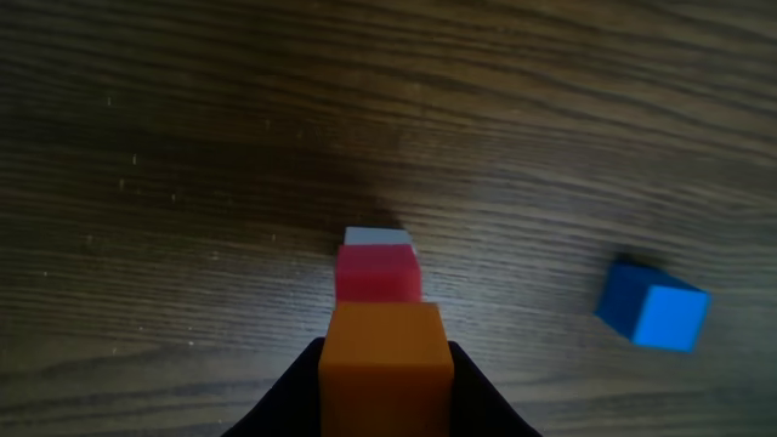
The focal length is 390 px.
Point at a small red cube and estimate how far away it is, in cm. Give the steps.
Position in the image: (378, 273)
Endpoints: (335, 273), (420, 273)
Span in pixels = 420 − 335 = 85 px
Physical span ≈ 2.7 cm
Depth = focal length × physical span ÷ span in pixels = 390 × 2.7 ÷ 85 = 12.4 cm
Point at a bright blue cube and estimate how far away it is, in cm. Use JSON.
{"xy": [652, 310], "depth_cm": 15.2}
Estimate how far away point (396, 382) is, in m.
0.08
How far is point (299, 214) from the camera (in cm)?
16.2
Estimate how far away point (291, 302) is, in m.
0.17
